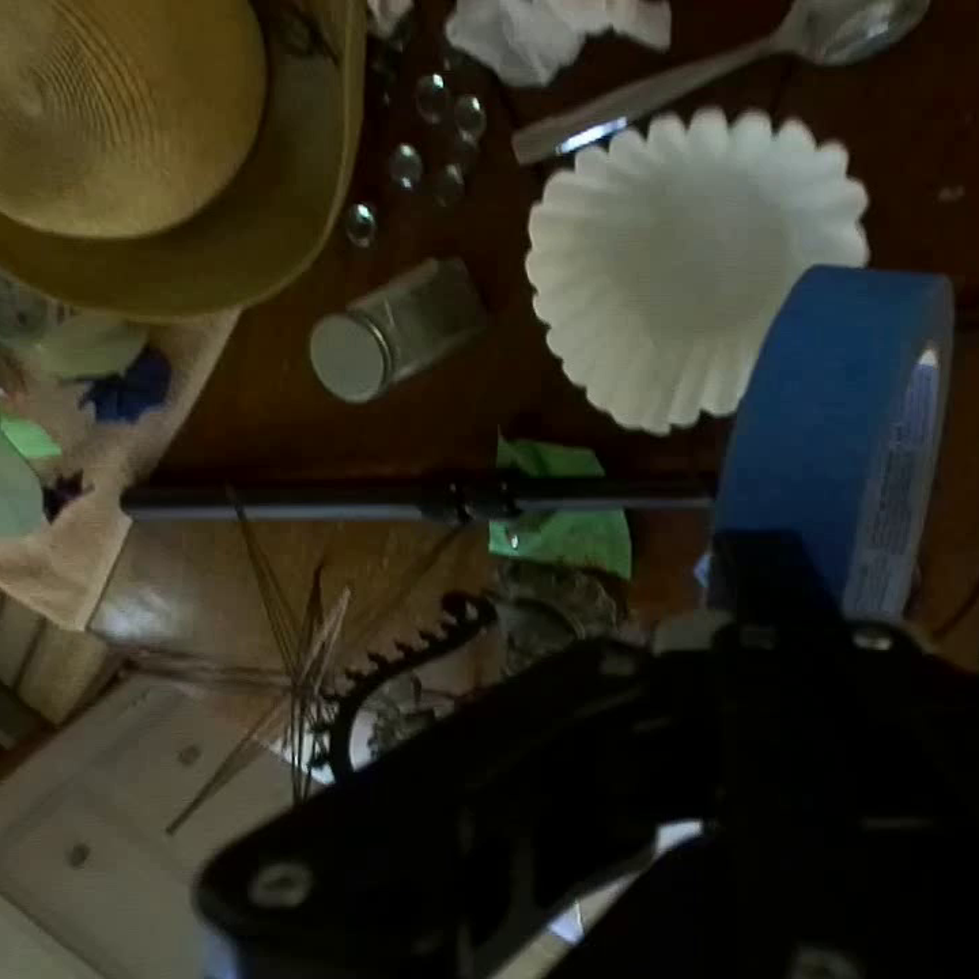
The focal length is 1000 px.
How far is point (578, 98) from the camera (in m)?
0.493
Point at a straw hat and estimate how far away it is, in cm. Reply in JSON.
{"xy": [118, 133], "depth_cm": 45.9}
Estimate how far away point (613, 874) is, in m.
0.119
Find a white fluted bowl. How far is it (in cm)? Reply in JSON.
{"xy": [692, 215], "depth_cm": 48.8}
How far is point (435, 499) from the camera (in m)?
0.583
